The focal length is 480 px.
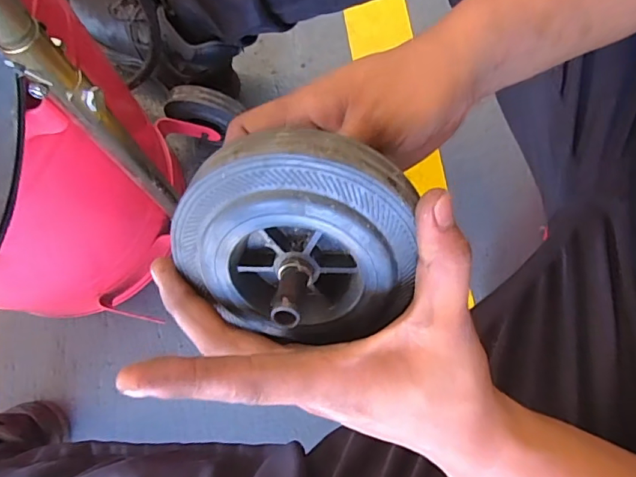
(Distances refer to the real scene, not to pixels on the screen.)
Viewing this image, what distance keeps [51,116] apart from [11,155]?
41 mm

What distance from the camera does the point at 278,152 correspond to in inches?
7.55

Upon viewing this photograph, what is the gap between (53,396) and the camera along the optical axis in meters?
0.629

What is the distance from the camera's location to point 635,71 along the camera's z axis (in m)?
0.395

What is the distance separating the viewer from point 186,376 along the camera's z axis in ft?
0.587

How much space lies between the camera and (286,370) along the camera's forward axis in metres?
0.192

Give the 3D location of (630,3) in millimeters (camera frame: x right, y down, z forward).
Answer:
(192, -145, 303)

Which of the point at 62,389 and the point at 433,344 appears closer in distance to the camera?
the point at 433,344

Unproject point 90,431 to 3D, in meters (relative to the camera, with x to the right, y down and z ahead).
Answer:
(-0.296, 0.251, 0.618)

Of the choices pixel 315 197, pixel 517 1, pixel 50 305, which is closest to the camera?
pixel 315 197

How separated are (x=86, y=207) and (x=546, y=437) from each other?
48.6 centimetres

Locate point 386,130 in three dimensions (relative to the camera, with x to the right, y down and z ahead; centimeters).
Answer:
(3.5, -5.5, 24.7)

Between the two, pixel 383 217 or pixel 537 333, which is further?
pixel 537 333

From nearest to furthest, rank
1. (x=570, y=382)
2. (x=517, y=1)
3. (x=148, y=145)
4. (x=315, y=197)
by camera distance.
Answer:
(x=315, y=197) < (x=517, y=1) < (x=570, y=382) < (x=148, y=145)

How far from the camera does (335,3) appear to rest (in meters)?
0.568

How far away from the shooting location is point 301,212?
0.200 metres

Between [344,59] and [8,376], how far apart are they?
665 millimetres

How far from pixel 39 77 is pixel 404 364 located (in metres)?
0.252

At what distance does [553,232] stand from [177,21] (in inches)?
19.89

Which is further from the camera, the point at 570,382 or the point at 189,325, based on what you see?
the point at 570,382

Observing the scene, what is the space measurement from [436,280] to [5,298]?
19.67 inches

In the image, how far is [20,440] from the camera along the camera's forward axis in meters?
0.514

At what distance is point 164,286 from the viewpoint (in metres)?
0.234
